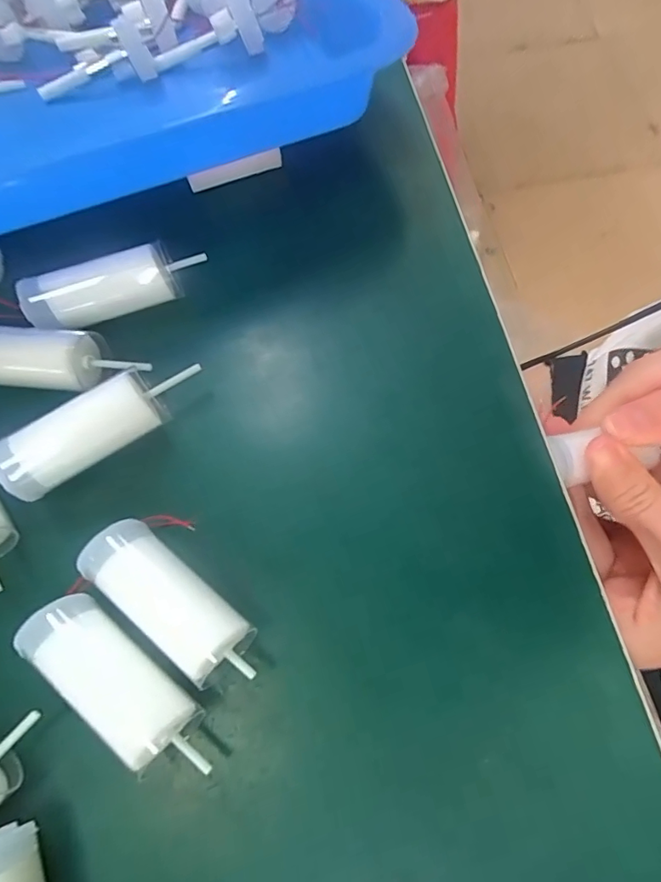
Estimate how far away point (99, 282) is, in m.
0.17
